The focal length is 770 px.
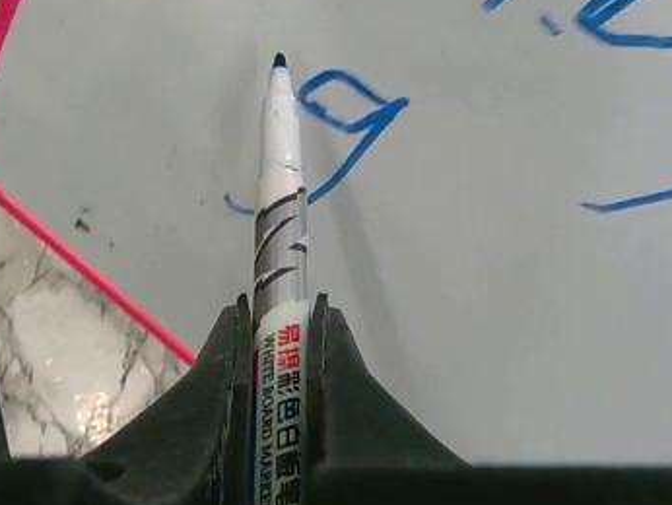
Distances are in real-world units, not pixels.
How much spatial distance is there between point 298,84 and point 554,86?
0.062 meters

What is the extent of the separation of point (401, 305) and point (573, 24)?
92 millimetres

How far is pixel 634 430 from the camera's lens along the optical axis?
0.207 meters

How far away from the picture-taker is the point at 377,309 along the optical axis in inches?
8.64

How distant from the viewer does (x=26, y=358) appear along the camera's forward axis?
0.978ft

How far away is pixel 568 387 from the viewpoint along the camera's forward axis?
208 mm

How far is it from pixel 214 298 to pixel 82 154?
0.061 m

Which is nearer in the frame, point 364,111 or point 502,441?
point 364,111

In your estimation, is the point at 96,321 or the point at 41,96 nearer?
the point at 41,96

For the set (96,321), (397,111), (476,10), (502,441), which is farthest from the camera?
(96,321)

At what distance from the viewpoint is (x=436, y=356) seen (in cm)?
22.1

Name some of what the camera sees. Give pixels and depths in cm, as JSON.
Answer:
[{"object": "white whiteboard marker", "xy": [284, 263], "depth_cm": 13.4}]

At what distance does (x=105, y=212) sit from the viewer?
0.795 ft

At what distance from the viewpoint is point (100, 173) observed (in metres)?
0.234

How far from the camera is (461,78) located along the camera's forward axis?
17.2cm

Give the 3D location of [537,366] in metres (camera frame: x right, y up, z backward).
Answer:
(0.054, -0.031, -0.208)

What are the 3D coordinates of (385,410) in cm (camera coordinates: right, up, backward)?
(0.6, -2.0, -9.6)
